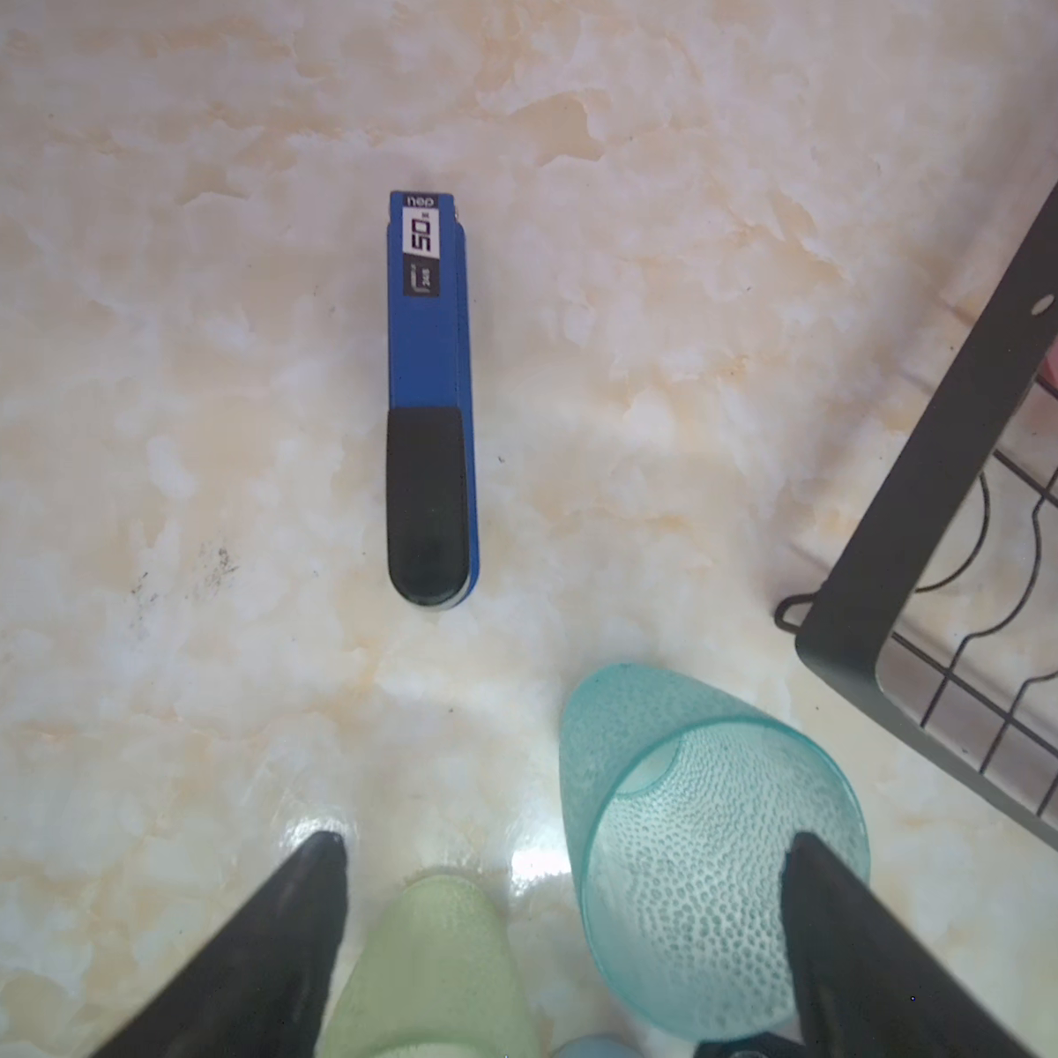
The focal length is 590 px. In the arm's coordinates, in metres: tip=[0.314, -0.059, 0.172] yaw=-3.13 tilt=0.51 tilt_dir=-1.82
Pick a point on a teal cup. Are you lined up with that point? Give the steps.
Teal cup: at (706, 935)
Spot straight below the gripper: (497, 664)
Gap right in the image ≈ 0.062 m
Gap up in the image ≈ -0.068 m
Image right, in the arm's axes = (cos(yaw), sin(yaw)) = (cos(-3.13), sin(-3.13)) = (-1.000, -0.012)
Image up, in the arm's axes = (-sin(yaw), cos(yaw)) = (0.012, -1.000)
Move = gap right × image right + gap up × image up = 0.062 × (-1.000, -0.012) + (-0.068) × (0.012, -1.000) = (-0.063, 0.067) m
Goal = tip + move = (0.314, -0.059) + (-0.063, 0.067) = (0.251, 0.008) m
Length of the move = √((-0.063)² + 0.067²) = 0.092 m
Lined up (within 0.02 m)? 0.092 ≥ 0.02, so no
